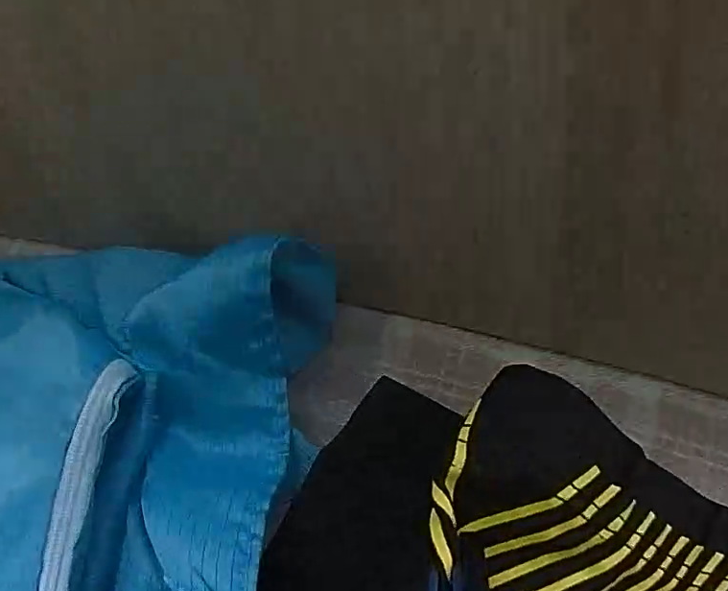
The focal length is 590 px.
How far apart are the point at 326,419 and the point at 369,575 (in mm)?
66

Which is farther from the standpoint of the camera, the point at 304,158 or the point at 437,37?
the point at 304,158

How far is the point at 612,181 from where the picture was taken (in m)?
0.131

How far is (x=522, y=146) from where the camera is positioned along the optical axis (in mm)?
136

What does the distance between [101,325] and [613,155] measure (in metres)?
0.197

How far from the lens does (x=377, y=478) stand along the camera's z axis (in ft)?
0.626

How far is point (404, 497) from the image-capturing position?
0.605 feet

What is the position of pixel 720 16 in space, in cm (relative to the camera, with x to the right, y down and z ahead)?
(6.5, -5.8, 9.0)

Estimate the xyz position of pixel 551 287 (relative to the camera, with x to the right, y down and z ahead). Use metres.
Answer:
(0.054, -0.003, 0.166)

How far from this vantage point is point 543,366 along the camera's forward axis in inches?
7.72

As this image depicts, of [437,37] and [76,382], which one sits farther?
[76,382]

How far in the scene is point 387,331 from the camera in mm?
227

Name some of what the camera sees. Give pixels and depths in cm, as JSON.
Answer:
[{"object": "board", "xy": [443, 39], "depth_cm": 12.4}, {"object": "black garment", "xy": [682, 569], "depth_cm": 14.9}]

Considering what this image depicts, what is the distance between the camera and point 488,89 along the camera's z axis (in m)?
0.128

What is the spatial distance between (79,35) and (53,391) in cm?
12.8

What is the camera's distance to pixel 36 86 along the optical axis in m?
0.194

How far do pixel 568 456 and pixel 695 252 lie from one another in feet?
0.265

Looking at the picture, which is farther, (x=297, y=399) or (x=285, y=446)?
(x=297, y=399)
